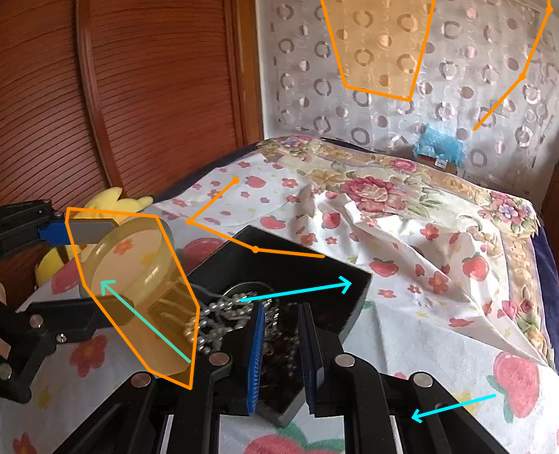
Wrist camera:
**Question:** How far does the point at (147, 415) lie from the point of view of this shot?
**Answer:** 0.048 m

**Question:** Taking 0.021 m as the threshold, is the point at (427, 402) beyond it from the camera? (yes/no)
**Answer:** Yes

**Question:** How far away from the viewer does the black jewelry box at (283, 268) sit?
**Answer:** 0.234 m

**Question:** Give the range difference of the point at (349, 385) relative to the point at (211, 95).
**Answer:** -0.961 m

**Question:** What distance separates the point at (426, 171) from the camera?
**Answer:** 1.057 m

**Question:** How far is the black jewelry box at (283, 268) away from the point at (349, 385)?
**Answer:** 0.171 m

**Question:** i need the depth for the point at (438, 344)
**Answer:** 0.183 m

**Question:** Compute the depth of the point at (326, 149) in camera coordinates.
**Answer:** 1.251 m

